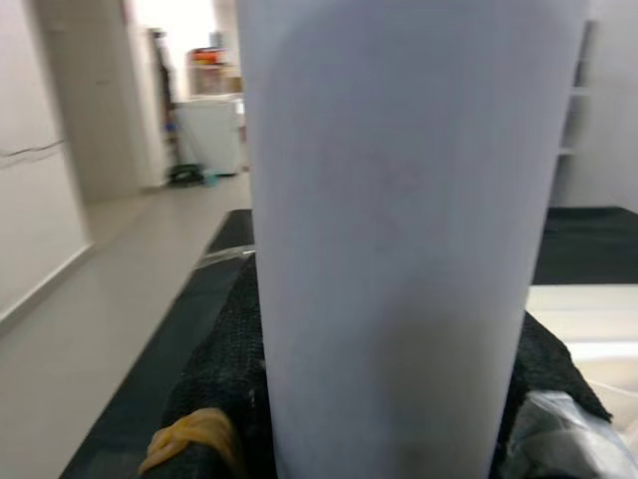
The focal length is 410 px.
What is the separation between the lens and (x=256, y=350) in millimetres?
63

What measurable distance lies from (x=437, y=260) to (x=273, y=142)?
0.030m

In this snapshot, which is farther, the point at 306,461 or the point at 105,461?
the point at 105,461

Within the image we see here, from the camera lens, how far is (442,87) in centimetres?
4.9

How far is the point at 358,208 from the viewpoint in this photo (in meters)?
0.056

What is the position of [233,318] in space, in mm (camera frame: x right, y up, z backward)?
(-15, -15, -68)

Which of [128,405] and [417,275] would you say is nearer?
[417,275]

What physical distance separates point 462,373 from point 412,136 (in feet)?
0.128

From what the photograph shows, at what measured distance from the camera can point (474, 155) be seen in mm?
53

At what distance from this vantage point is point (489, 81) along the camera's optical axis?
49mm

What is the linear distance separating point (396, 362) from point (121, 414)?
38.5cm

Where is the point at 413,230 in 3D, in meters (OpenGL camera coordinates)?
(0.012, 0.000, -0.056)

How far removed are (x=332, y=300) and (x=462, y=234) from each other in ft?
0.070

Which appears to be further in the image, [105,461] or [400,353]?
[105,461]

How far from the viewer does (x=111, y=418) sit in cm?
35.8

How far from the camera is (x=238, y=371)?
0.060 metres

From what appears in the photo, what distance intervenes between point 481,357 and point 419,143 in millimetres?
37

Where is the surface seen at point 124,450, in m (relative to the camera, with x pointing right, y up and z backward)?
(-0.163, -0.177, -0.324)

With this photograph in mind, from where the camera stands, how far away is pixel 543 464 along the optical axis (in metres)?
0.062

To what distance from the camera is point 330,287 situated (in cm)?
6.1
